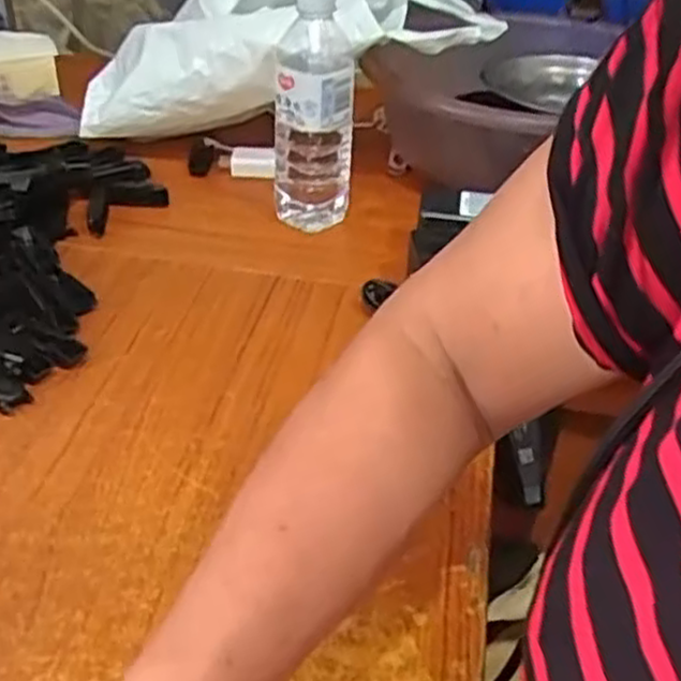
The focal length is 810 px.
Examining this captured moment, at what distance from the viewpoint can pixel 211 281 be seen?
2.190ft

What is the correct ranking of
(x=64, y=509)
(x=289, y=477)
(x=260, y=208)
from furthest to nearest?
(x=260, y=208) → (x=64, y=509) → (x=289, y=477)

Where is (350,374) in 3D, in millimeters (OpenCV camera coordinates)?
(4, 14, 344)

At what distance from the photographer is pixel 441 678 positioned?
0.399 m

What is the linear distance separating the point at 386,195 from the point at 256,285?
218 mm

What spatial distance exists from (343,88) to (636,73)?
0.444 m

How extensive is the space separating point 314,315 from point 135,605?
10.97 inches

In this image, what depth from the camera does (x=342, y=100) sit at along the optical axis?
2.207 ft

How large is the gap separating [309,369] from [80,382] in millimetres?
160

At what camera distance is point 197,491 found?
0.485 metres

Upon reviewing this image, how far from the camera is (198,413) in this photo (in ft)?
1.770

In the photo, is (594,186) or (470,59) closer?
(594,186)

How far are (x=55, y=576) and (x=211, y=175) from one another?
490 millimetres

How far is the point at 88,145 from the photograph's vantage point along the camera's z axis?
0.827 metres

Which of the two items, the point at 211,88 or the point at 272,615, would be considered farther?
the point at 211,88

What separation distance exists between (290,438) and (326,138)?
433 millimetres

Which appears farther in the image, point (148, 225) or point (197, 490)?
point (148, 225)

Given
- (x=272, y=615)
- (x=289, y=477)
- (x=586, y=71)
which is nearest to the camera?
(x=272, y=615)

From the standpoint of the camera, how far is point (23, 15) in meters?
1.236

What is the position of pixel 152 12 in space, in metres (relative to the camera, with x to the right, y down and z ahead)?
(-0.300, -0.525, 1.276)

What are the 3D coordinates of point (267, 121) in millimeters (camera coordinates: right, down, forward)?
(-84, -253, 931)

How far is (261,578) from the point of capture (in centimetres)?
29.5

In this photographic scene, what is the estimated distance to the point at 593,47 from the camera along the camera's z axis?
95.2 centimetres
